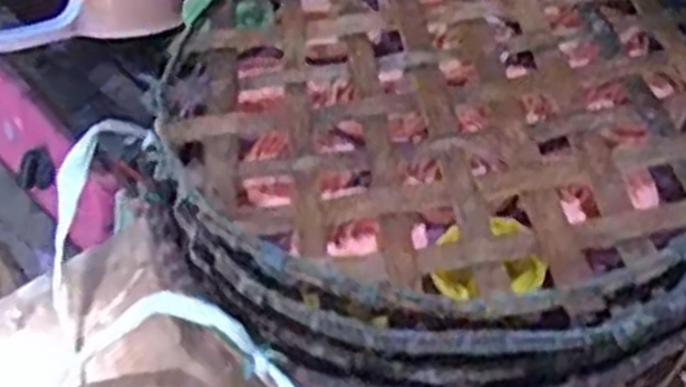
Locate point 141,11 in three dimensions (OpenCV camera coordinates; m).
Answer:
(-0.227, -0.210, 1.126)

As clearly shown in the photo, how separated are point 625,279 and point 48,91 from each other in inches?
33.70

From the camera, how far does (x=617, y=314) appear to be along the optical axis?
494 millimetres

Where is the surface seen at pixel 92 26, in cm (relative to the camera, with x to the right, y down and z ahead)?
(-27.3, -18.6, 109.4)

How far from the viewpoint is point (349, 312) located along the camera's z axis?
52.6 centimetres

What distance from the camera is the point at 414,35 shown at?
0.65m

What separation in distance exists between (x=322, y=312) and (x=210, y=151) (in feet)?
0.41

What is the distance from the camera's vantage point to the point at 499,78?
60.2 cm

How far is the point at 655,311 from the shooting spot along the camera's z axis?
1.610 feet

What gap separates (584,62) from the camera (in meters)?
0.61

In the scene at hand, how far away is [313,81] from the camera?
0.63 m

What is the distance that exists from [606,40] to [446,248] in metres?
0.21

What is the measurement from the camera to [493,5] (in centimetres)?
65.5

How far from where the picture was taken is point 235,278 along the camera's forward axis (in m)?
0.55

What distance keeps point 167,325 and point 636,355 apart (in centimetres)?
32.4

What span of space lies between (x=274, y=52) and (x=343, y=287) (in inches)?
9.29

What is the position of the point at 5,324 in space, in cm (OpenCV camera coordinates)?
(-24.2, 9.4, 73.8)
